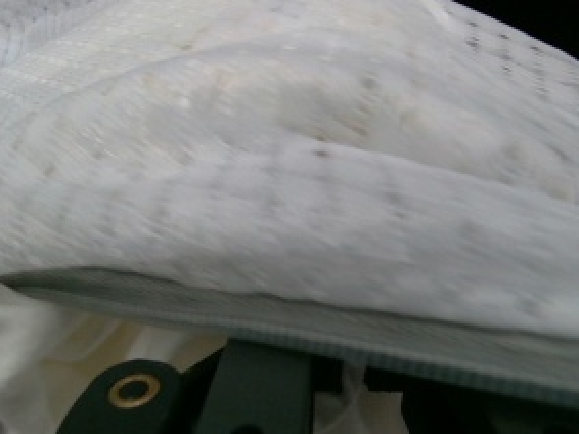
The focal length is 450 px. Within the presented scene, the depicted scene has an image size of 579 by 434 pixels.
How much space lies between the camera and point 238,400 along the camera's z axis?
0.06 metres

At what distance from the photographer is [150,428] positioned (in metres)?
0.06

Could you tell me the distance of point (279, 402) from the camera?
0.06m

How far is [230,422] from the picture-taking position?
0.06 m

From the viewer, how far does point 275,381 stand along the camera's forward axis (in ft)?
0.21

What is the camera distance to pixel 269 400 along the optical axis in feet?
0.20

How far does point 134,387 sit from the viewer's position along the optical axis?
6.4 cm
